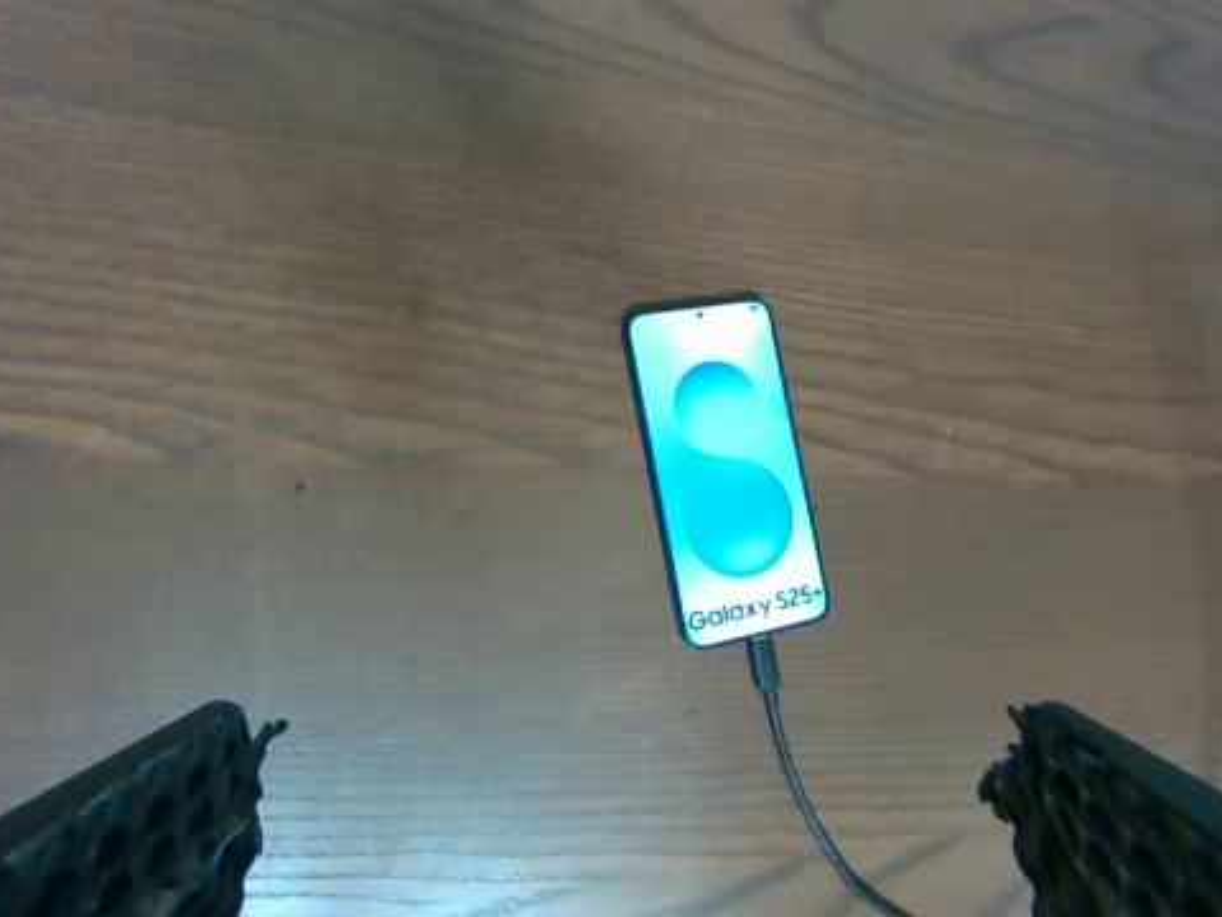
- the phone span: 16 cm.
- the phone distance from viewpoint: 39 cm.
